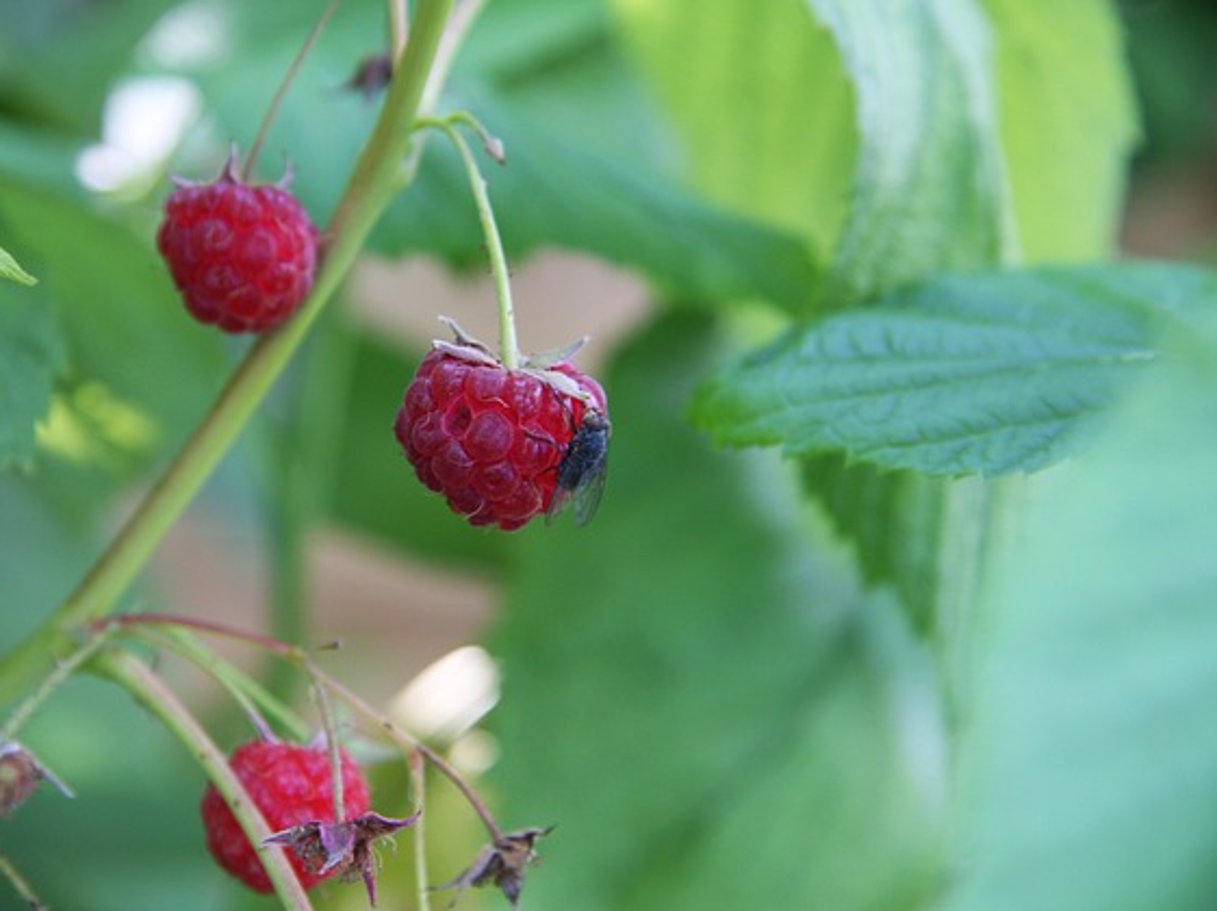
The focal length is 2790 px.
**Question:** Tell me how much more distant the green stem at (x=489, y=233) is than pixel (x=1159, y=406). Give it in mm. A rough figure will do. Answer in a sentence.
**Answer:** The depth offset of the green stem at (x=489, y=233) relative to pixel (x=1159, y=406) is 61 millimeters.

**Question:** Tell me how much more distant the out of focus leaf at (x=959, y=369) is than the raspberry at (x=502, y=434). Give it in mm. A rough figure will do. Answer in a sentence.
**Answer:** The depth offset of the out of focus leaf at (x=959, y=369) relative to the raspberry at (x=502, y=434) is 45 millimeters.

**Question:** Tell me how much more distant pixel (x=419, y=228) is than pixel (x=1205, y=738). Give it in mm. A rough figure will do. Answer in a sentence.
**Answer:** The depth offset of pixel (x=419, y=228) relative to pixel (x=1205, y=738) is 155 millimeters.

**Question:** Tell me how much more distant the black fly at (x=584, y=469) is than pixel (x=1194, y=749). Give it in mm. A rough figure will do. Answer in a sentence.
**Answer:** The depth offset of the black fly at (x=584, y=469) relative to pixel (x=1194, y=749) is 56 millimeters.

